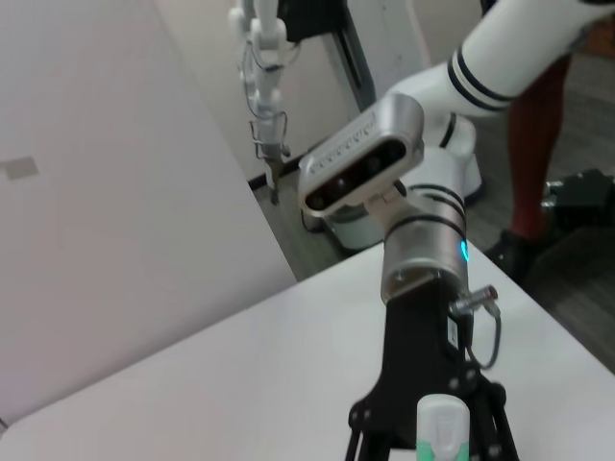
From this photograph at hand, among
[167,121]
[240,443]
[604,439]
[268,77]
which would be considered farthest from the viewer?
[268,77]

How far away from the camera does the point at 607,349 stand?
1.28m

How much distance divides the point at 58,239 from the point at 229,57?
1.69 meters

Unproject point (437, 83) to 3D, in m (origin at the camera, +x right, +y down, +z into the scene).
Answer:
(0.110, -0.121, 0.474)

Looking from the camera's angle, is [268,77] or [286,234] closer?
[268,77]

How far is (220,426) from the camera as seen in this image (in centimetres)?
55.9

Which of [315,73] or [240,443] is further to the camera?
[315,73]

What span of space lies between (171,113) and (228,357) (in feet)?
0.88

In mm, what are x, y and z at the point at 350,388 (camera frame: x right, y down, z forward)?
(45, 142, 535)

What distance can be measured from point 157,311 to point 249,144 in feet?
5.62

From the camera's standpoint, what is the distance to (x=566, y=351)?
1.568ft

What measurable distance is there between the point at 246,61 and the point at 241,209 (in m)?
1.11

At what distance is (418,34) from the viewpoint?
1.77m

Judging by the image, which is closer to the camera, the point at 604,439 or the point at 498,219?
the point at 604,439

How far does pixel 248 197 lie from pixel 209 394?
0.22m

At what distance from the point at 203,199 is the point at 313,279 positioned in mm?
161

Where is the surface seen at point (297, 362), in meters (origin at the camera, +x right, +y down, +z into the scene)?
(-0.004, 0.131, 0.590)

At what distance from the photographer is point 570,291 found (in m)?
1.45

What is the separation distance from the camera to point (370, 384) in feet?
1.73

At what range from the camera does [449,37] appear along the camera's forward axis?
7.890 feet

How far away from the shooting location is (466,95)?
46.2 cm

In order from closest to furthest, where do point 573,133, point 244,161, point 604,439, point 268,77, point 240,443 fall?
point 604,439 < point 240,443 < point 268,77 < point 573,133 < point 244,161

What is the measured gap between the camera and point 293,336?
0.62m
